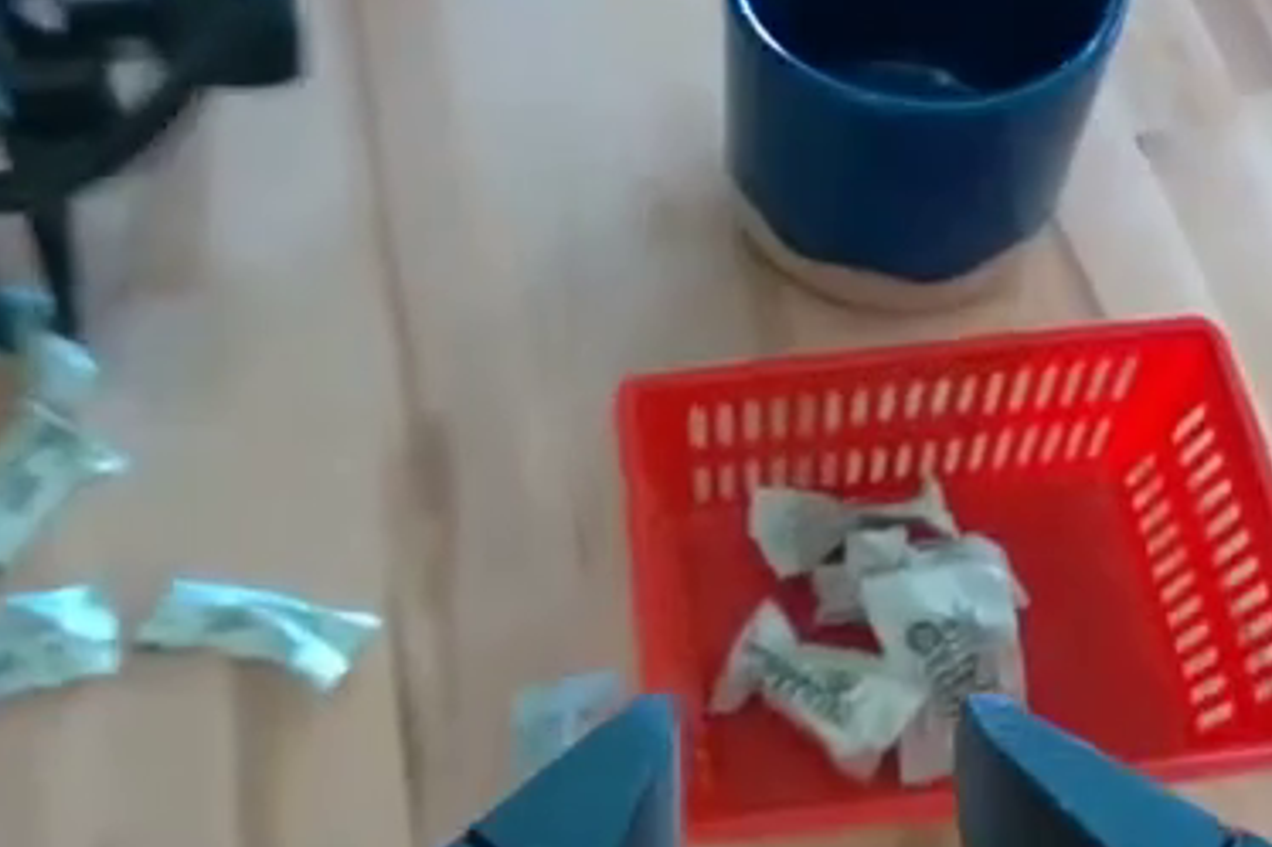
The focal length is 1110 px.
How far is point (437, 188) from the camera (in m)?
0.365
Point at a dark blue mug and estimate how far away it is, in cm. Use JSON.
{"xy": [913, 62], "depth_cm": 36.3}
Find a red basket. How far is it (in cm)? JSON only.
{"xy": [1086, 437], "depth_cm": 30.7}
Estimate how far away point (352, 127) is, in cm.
37.5
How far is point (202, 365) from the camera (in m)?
0.338
